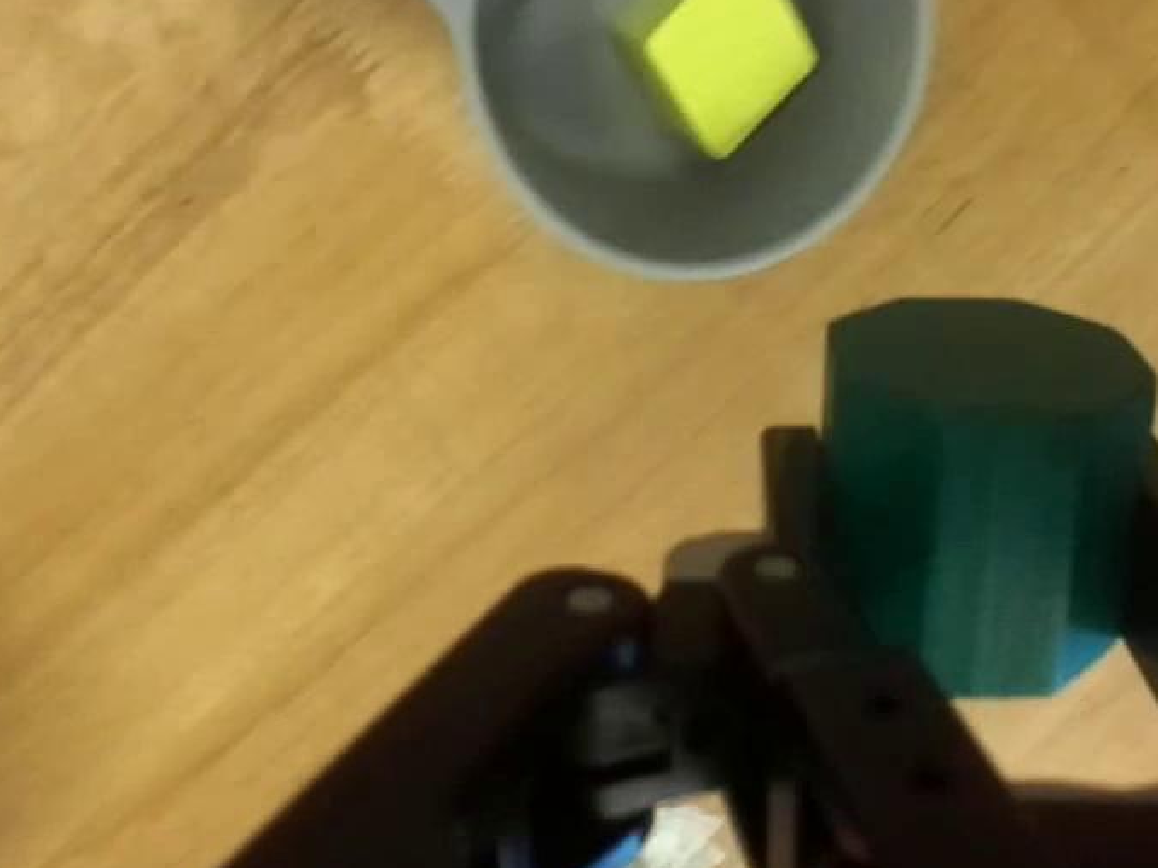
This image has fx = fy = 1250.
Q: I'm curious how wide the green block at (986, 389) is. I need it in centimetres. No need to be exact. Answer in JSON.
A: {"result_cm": 4}
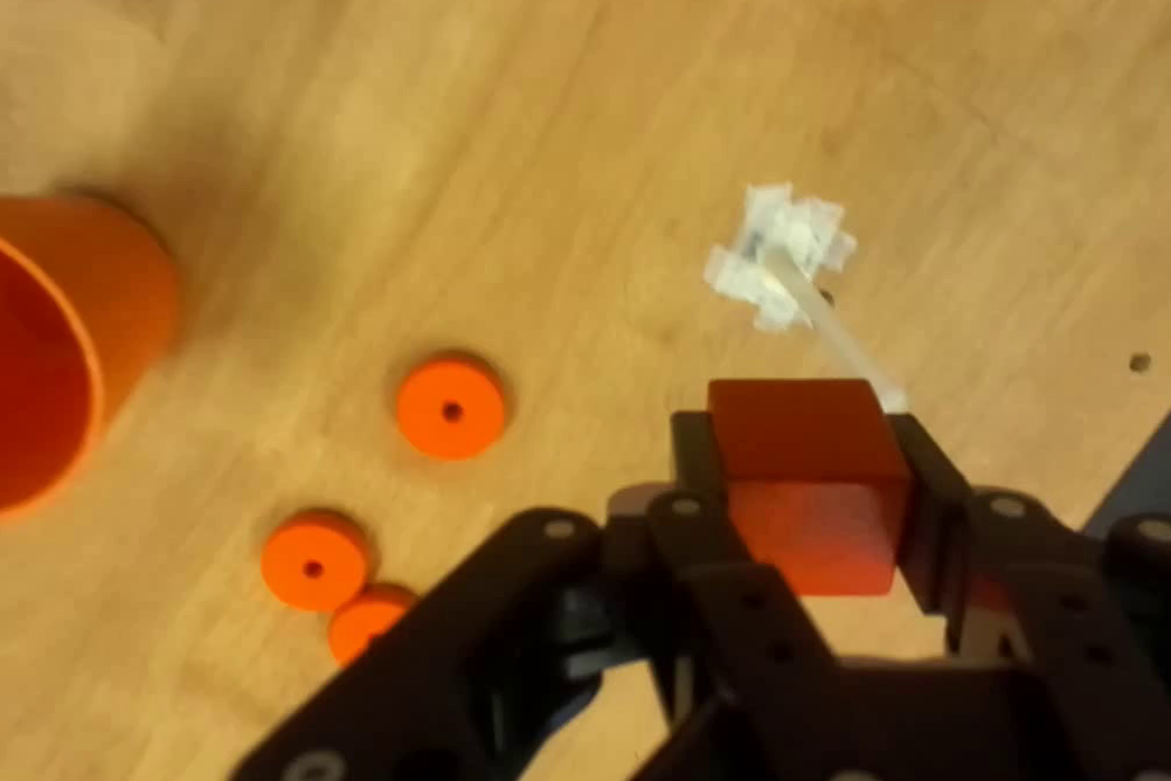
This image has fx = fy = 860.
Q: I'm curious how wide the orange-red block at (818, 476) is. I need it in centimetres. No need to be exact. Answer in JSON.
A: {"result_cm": 3}
